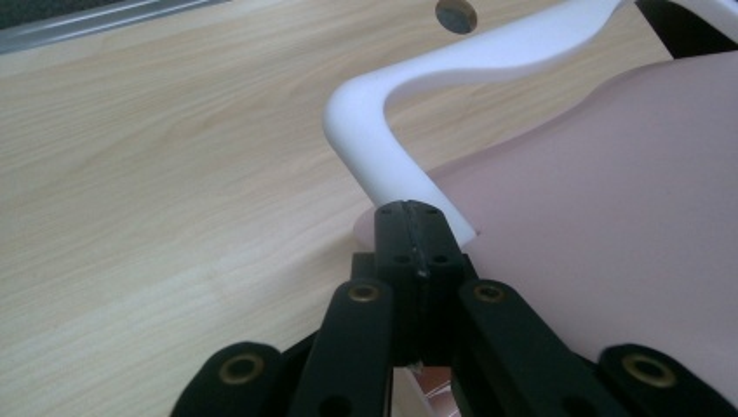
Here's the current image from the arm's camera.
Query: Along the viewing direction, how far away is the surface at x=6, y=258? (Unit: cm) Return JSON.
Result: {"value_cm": 26.7}
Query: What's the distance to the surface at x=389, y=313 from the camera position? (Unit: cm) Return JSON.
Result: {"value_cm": 6.7}
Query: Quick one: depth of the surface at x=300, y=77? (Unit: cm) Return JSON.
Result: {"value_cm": 35.1}
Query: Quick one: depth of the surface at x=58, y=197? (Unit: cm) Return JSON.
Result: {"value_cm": 28.3}
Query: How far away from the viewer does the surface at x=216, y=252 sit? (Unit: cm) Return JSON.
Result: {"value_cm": 29.7}
